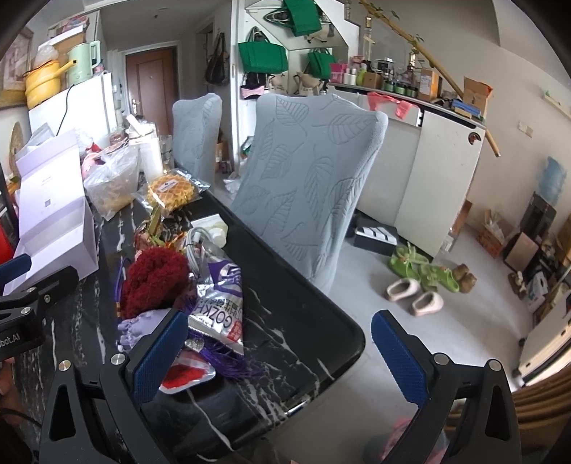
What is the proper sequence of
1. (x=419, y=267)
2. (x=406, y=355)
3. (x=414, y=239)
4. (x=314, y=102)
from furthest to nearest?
(x=414, y=239) > (x=419, y=267) > (x=314, y=102) > (x=406, y=355)

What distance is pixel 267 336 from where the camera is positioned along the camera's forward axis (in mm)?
214

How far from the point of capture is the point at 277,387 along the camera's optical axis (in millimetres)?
169

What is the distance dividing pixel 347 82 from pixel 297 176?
52.05 inches

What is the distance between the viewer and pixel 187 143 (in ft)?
2.534

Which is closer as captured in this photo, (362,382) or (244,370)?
(244,370)

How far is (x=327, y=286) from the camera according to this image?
1.887 feet

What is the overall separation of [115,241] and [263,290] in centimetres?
29.6

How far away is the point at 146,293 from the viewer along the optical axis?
0.180m

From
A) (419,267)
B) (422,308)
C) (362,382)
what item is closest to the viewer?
(362,382)

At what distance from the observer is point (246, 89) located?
1683 mm

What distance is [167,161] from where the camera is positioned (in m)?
0.521

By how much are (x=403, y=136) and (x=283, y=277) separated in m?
1.332

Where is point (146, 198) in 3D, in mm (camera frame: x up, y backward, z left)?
(67, -359, 260)

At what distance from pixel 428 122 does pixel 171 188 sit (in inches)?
53.24

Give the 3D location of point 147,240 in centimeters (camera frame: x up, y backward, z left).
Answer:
(-0.8, -24.6, 17.7)

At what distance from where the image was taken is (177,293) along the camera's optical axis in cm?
21.9

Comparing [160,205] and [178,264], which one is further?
[160,205]

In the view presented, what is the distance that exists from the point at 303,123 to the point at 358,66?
1.304 metres

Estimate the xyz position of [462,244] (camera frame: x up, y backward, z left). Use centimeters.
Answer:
(-8.3, -152.8, -158.4)

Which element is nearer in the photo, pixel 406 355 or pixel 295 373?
pixel 406 355

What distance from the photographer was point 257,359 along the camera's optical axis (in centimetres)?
19.2

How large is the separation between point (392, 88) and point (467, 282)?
138.2 centimetres
